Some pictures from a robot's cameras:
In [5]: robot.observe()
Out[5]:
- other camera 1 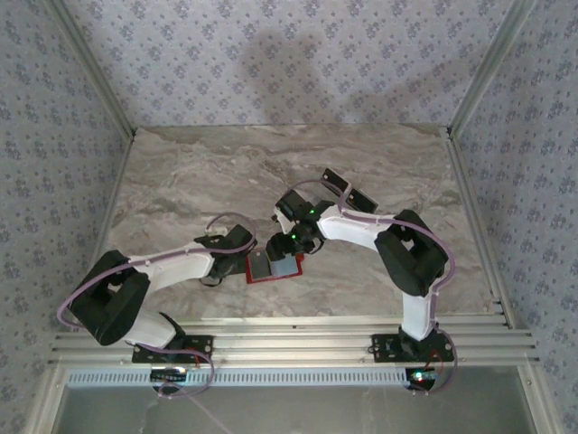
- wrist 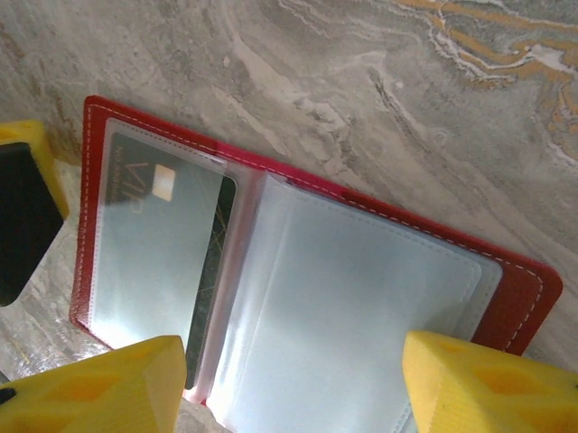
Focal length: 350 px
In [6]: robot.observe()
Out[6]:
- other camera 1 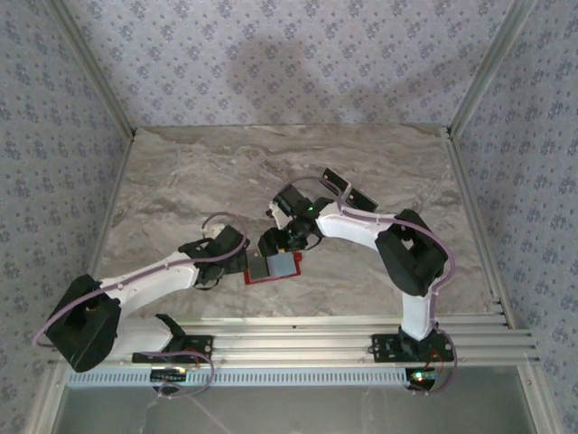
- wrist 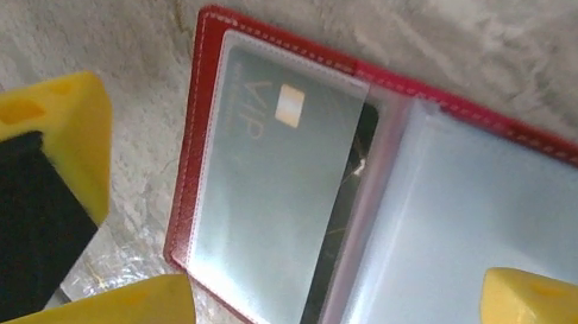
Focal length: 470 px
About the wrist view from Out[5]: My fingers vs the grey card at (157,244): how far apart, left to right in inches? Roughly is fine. left by 2
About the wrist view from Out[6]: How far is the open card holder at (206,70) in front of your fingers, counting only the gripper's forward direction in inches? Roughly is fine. 3
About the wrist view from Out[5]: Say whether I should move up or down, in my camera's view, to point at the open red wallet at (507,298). up
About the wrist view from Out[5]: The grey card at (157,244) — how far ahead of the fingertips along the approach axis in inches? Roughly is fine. 2
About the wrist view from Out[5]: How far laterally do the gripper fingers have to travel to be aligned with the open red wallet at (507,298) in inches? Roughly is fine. right by 2
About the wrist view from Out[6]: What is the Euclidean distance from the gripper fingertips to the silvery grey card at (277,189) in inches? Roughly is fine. 3
